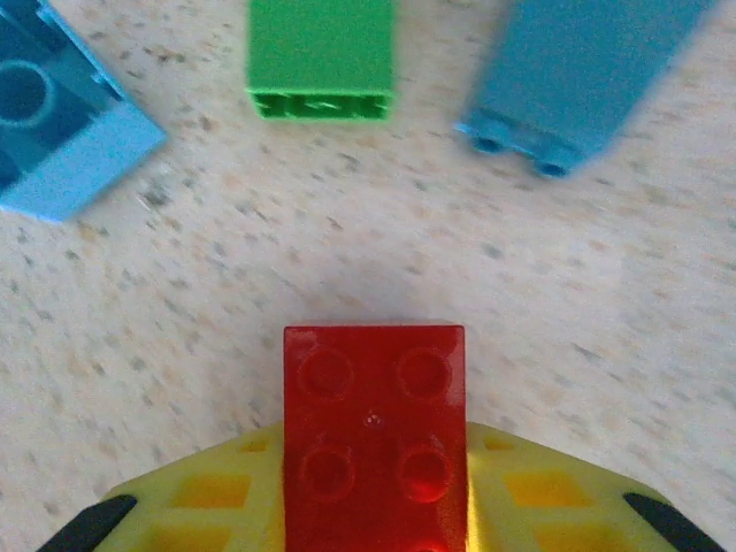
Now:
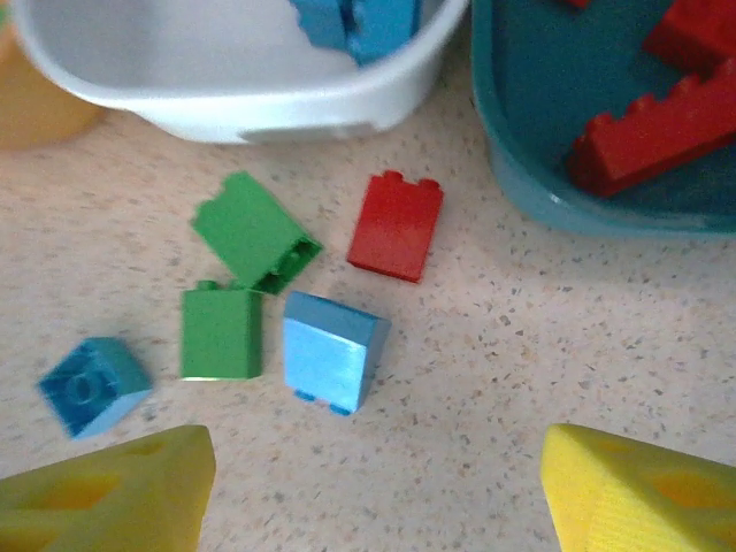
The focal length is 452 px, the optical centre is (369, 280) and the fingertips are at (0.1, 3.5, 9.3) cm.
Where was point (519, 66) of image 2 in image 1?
out of view
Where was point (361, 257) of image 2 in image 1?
out of view
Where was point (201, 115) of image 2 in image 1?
out of view
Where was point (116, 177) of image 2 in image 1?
out of view
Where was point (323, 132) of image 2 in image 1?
out of view
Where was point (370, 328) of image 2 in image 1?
out of view
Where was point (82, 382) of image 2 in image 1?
[26, 76]
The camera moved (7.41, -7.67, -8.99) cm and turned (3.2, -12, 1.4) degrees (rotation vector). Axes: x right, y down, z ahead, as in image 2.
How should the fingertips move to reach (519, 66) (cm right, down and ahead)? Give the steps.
Same point in image 1: out of view, so can't triangulate
Depth by eye ≈ 19.2 cm
Right of the camera = (x - centre x) · depth / focal length = (519 - 369) · 19.2 / 452 = 6.4 cm
Down from the camera = (y - centre y) · depth / focal length = (66 - 280) · 19.2 / 452 = -9.1 cm
From the fingertips = (right, down, depth) - fingertips = (6.4, -9.1, 19.2) - (0.1, 3.5, 9.3) = (6.3, -12.6, 9.9) cm
Between the fingers? no
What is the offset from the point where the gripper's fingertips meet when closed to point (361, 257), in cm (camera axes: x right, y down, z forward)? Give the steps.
Same point in image 1: out of view, so can't triangulate
Depth by eye ≈ 18.5 cm
Right of the camera = (x - centre x) · depth / focal length = (361 - 369) · 18.5 / 452 = -0.3 cm
Down from the camera = (y - centre y) · depth / focal length = (257 - 280) · 18.5 / 452 = -0.9 cm
From the fingertips = (right, down, depth) - fingertips = (-0.3, -0.9, 18.5) - (0.1, 3.5, 9.3) = (-0.4, -4.4, 9.2) cm
Between the fingers? no
